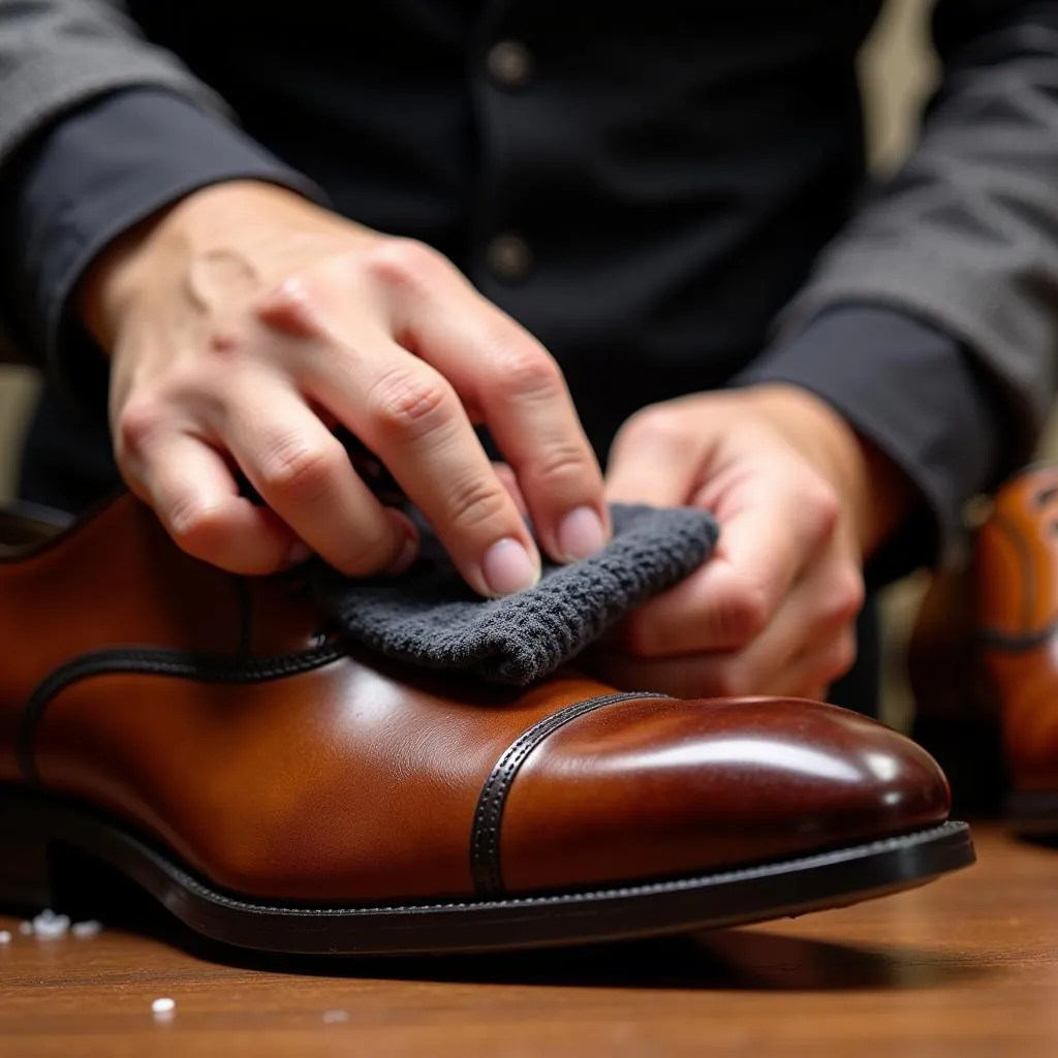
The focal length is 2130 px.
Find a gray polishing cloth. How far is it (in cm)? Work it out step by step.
Pixel: (527, 616)
Endpoints: (349, 634), (711, 553)
Apparent size = √((711 − 349)² + (634 − 553)²) = 371 px
Real size ≈ 9.0 cm
Distance from the camera = focal length × real size ÷ apparent size = 2130 × 9.0 ÷ 371 = 51.7 cm
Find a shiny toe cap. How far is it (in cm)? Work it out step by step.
Pixel: (708, 790)
Endpoints: (504, 812), (936, 765)
Apparent size = √((936 − 504)² + (812 − 765)²) = 435 px
Real size ≈ 9.2 cm
Distance from the camera = focal length × real size ÷ apparent size = 2130 × 9.2 ÷ 435 = 45.0 cm
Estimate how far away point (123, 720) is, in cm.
54.9
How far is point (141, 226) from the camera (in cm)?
60.1
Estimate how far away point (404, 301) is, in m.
0.534
